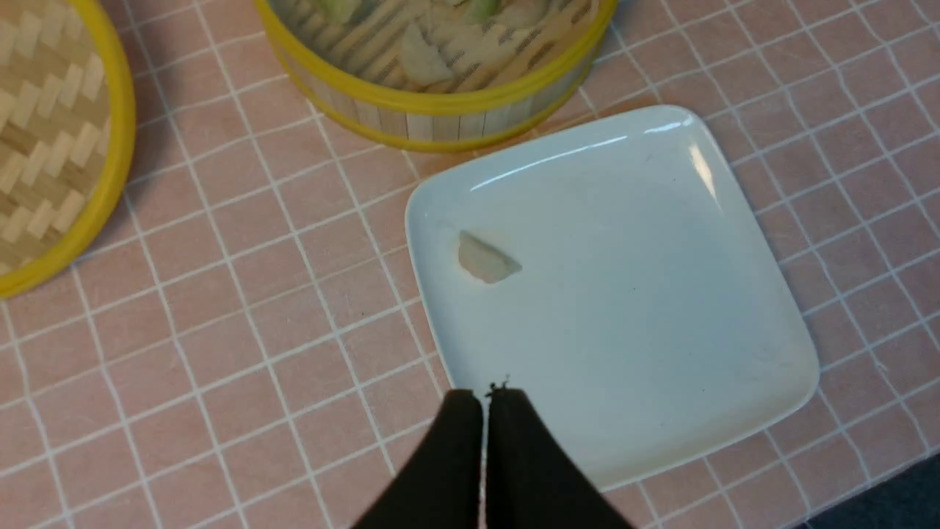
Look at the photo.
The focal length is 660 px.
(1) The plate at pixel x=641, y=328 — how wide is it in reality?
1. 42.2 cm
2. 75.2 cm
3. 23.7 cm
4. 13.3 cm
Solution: 3.
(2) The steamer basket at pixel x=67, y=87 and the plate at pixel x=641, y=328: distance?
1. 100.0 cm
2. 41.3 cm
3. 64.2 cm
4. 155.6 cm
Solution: 2.
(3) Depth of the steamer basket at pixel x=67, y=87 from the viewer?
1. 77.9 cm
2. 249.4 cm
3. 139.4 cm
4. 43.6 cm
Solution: 4.
